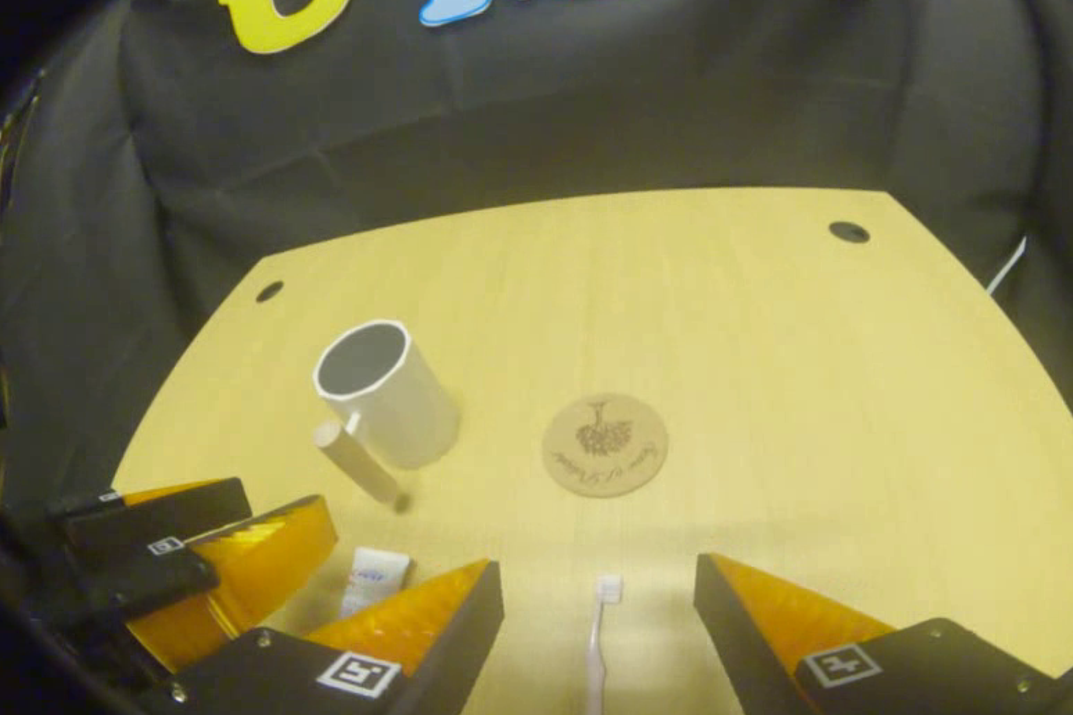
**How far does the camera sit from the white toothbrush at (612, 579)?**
0.264 m

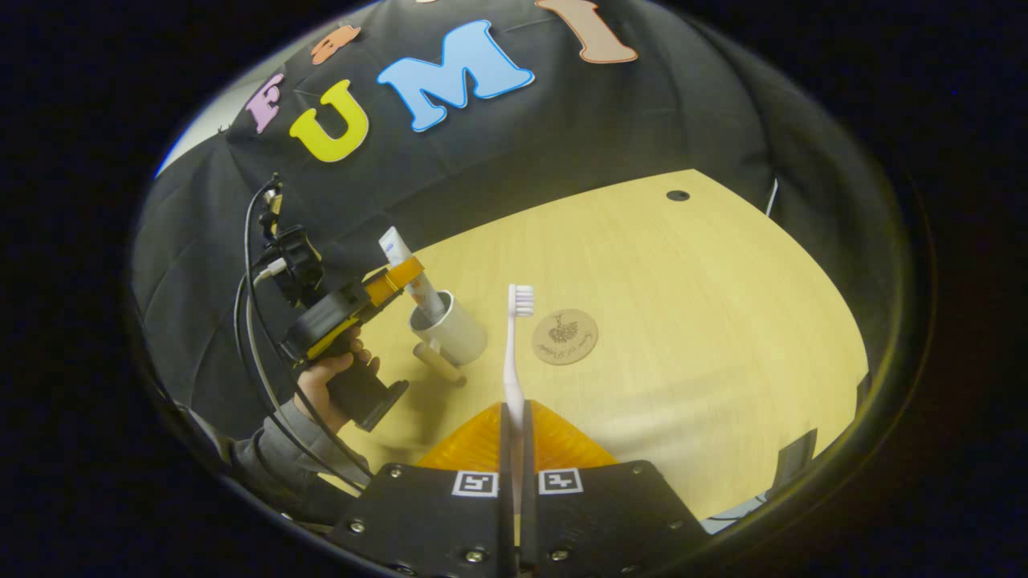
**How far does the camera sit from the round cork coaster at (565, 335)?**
0.356 m

